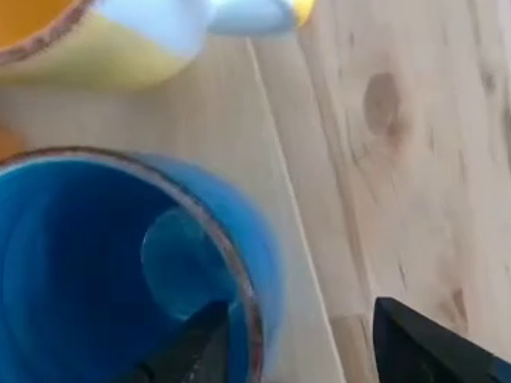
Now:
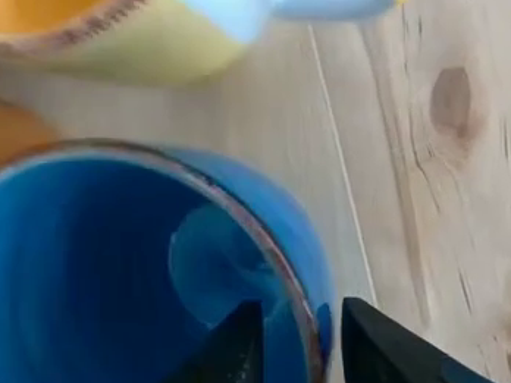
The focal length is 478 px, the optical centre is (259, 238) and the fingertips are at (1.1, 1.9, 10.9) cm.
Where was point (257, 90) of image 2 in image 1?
[202, 95]
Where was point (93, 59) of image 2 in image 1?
[51, 72]
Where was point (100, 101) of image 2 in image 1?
[63, 110]
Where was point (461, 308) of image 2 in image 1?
[400, 292]
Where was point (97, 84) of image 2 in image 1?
[57, 94]
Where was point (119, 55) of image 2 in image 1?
[68, 67]
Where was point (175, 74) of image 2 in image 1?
[129, 82]
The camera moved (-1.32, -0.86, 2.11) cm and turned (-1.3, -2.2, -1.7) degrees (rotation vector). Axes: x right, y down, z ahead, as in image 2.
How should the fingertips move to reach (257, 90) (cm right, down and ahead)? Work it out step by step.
Same point in image 1: (202, 95)
Lens distortion: small
With the camera's turn undone = (202, 95) rotated by (1.3, 2.2, 1.7) degrees = (225, 82)
Parallax in x = 225 − 257 = -32 px
Pixels from centre = 225 − 259 = -34 px
Depth = (focal length × move right − pixels from centre × move ahead) / parallax = (478 × (-1.32) − (-34) × 2.11) / (-32) = (-630.96 − (-71.74)) / (-32) = -559.22 / (-32) = 17.5 cm
Right of the camera = (x − centre x) × depth / focal length = (257 − 259) × 17.5 / 478 = -0.1 cm
Down from the camera = (y − centre y) × depth / focal length = (90 − 238) × 17.5 / 478 = -5.4 cm
Offset = (right, down, depth) − fingertips = (-0.1, -5.4, 17.5) − (1.1, 1.9, 10.9) = (-1.2, -7.3, 6.6) cm
Between the fingers? no
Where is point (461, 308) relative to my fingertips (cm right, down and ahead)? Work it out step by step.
Same point in image 1: (400, 292)
Lens distortion: small
With the camera's turn undone = (400, 292) rotated by (1.3, 2.2, 1.7) degrees = (418, 286)
Parallax in x = 418 − 461 = -43 px
Pixels from centre = 418 − 259 = 159 px
Depth = (focal length × move right − pixels from centre × move ahead) / parallax = (478 × (-1.32) − 159 × 2.11) / (-43) = (-630.96 − 335.49) / (-43) = -966.45 / (-43) = 22.5 cm
Right of the camera = (x − centre x) × depth / focal length = (461 − 259) × 22.5 / 478 = 9.5 cm
Down from the camera = (y − centre y) × depth / focal length = (308 − 238) × 22.5 / 478 = 3.3 cm
Offset = (right, down, depth) − fingertips = (9.5, 3.3, 22.5) − (1.1, 1.9, 10.9) = (8.4, 1.4, 11.6) cm
Between the fingers? no
